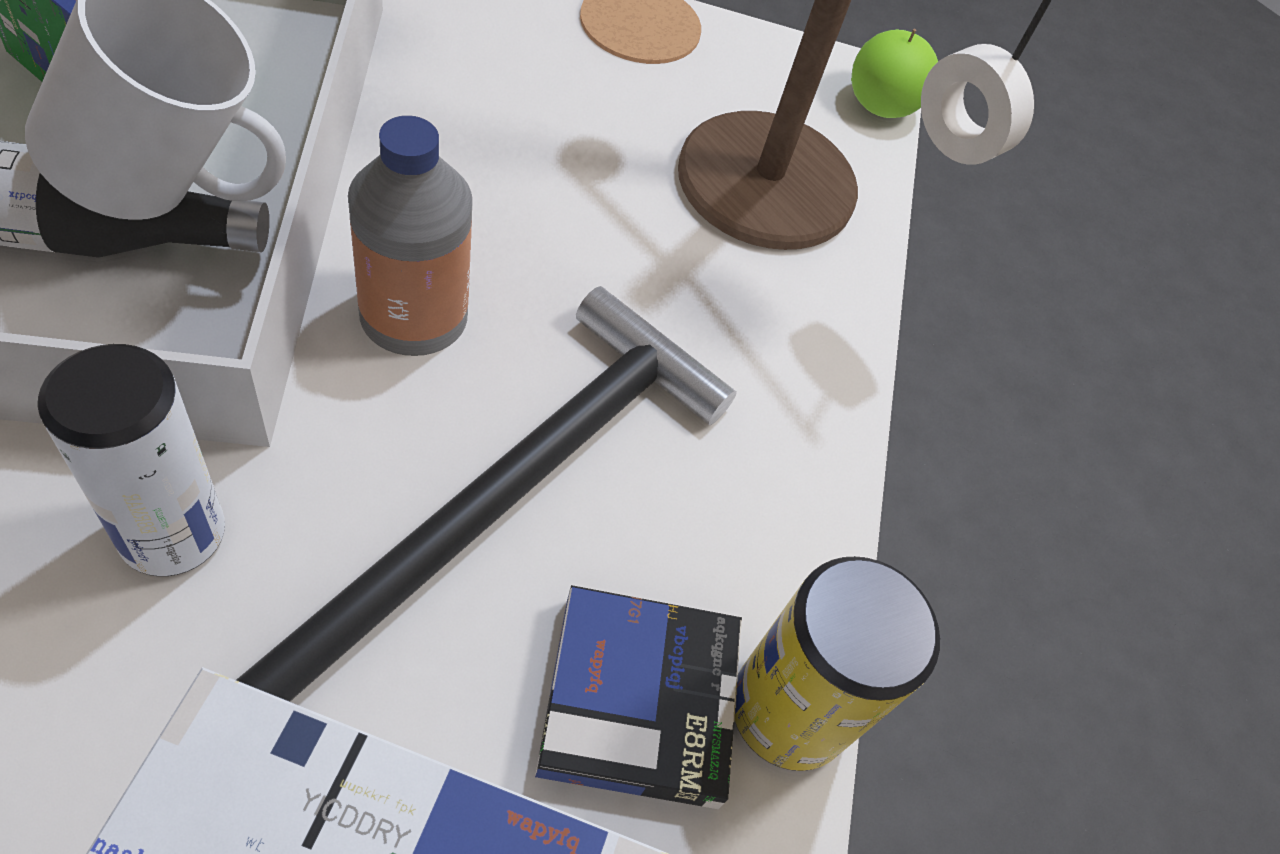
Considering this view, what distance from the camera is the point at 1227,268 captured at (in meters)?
1.851

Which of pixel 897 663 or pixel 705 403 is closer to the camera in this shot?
pixel 897 663

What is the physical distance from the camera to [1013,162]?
191.3 centimetres

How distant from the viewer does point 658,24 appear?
83.7cm

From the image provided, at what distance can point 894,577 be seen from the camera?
0.457 m

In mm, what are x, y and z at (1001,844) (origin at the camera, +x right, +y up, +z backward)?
(429, -495, -1217)

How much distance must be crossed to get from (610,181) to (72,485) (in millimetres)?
397

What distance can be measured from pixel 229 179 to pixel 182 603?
29.7 cm

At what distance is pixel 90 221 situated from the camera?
0.583m

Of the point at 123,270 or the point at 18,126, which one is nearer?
the point at 123,270

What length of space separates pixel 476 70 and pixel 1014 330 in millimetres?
1170

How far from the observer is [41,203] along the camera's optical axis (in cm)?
57.5

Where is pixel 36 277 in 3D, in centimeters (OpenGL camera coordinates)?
(-35.8, 8.9, -60.8)

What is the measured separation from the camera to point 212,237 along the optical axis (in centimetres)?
60.6

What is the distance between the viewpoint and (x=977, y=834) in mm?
1218

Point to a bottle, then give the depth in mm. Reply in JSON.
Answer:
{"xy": [102, 235], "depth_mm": 590}

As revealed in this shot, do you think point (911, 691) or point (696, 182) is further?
point (696, 182)

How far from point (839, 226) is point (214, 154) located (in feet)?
1.412
